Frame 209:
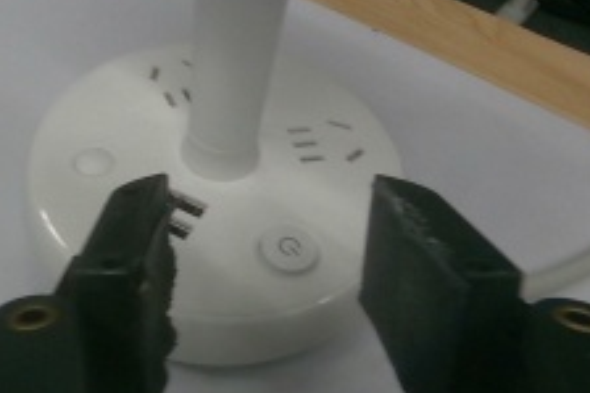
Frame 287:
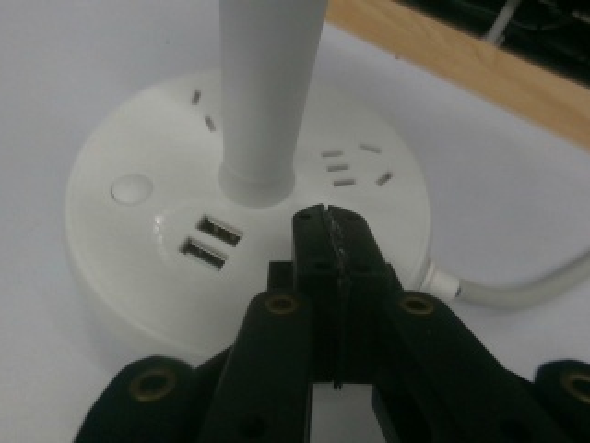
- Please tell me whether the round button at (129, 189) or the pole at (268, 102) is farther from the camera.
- the round button
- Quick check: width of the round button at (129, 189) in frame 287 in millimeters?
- 12 millimetres
